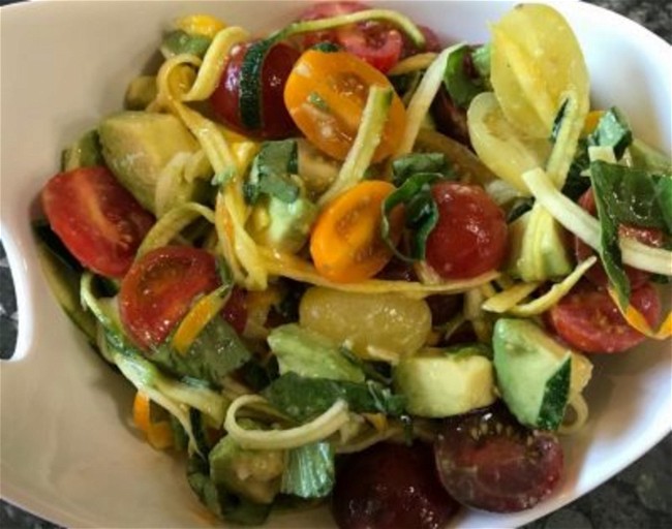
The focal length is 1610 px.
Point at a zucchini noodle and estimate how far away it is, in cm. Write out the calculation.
Location: (369, 285)
Edge pixels: (264, 265), (493, 279)
Size in the image = sqrt((493 - 264)**2 + (279 - 265)**2) = 229 px
Real size ~ 5.2 cm
Distance from the camera = focal length * real size / size in the image = 1610 * 5.2 / 229 = 36.6 cm
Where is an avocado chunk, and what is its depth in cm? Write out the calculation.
Location: (531, 372)
Edge pixels: (512, 318), (553, 429)
Size in the image = sqrt((553 - 512)**2 + (429 - 318)**2) = 118 px
Real size ~ 2.5 cm
Distance from the camera = focal length * real size / size in the image = 1610 * 2.5 / 118 = 34.1 cm
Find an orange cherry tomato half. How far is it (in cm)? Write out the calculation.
Location: (338, 101)
Edge pixels: (294, 67), (396, 147)
Size in the image = sqrt((396 - 294)**2 + (147 - 67)**2) = 130 px
Real size ~ 3.0 cm
Distance from the camera = focal length * real size / size in the image = 1610 * 3.0 / 130 = 37.2 cm
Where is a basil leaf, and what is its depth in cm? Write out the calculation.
Location: (609, 231)
Edge pixels: (597, 161), (622, 306)
Size in the image = sqrt((622 - 597)**2 + (306 - 161)**2) = 147 px
Real size ~ 3.2 cm
Distance from the camera = focal length * real size / size in the image = 1610 * 3.2 / 147 = 35.0 cm
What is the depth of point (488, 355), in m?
0.356
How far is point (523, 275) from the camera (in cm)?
36.5
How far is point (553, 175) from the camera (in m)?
0.369
